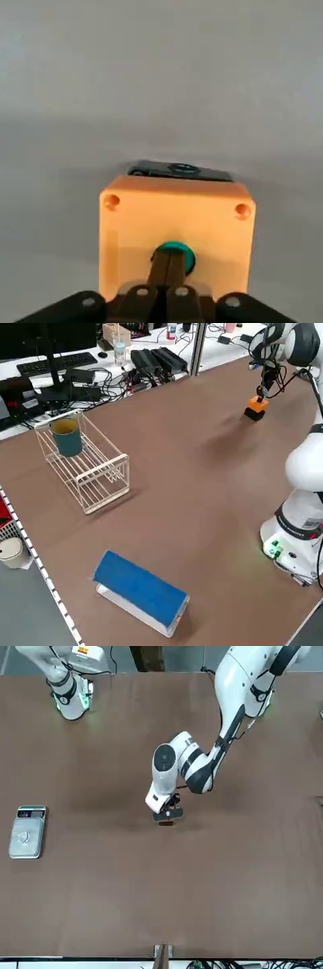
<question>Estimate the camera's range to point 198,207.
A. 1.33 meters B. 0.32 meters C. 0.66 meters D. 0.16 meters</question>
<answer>D</answer>
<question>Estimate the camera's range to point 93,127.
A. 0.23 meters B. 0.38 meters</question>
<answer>A</answer>
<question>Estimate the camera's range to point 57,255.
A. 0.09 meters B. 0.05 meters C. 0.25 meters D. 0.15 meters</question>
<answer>C</answer>
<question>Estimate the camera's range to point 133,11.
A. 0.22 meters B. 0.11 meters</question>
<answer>A</answer>
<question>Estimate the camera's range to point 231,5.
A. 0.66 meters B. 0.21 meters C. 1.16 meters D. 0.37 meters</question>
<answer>B</answer>
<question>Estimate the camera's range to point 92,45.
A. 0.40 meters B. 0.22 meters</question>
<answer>B</answer>
